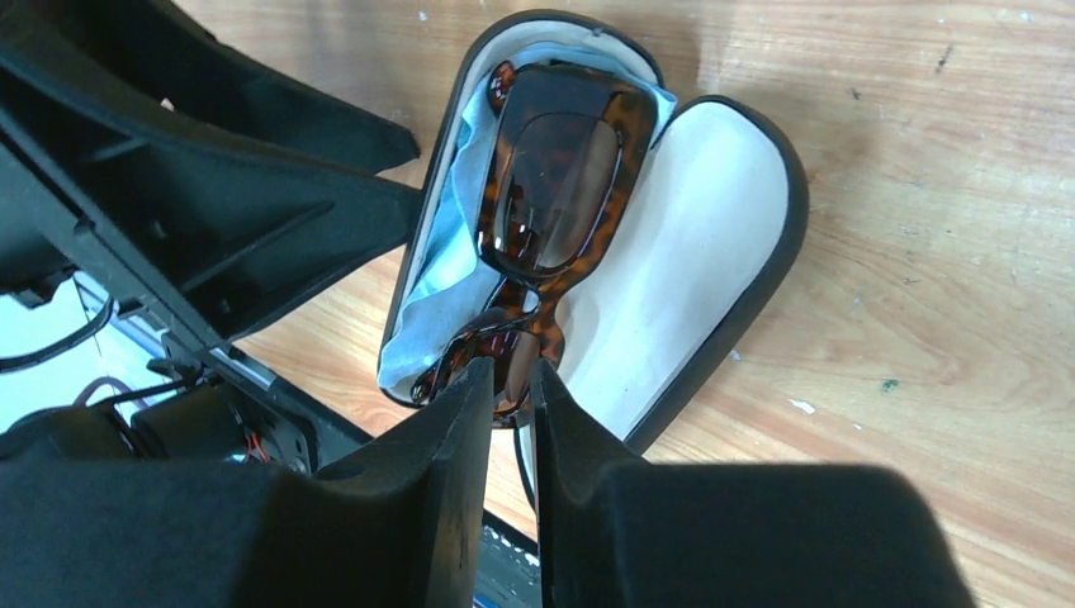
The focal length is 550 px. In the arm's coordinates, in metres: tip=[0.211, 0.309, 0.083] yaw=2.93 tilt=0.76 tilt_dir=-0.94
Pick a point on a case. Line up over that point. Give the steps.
Case: pixel (666, 304)
Spot straight below the gripper: (617, 301)
Error right in the image ~ 0.020 m
Error up in the image ~ 0.005 m
Image right, in the arm's axes = (cos(yaw), sin(yaw)) = (cos(2.93), sin(2.93)) = (-0.978, 0.210)
Image up, in the arm's axes = (-sin(yaw), cos(yaw)) = (-0.210, -0.978)
Move = error right * image right + error up * image up = 0.020 * (-0.978, 0.210) + 0.005 * (-0.210, -0.978) = (-0.021, -0.001) m
New position = tip + move = (0.211, 0.309) + (-0.021, -0.001) = (0.190, 0.308) m
Length of the move = sqrt((-0.021)**2 + (-0.001)**2) = 0.021 m
Lined up already (within 0.02 m)? 0.021 >= 0.02, so no
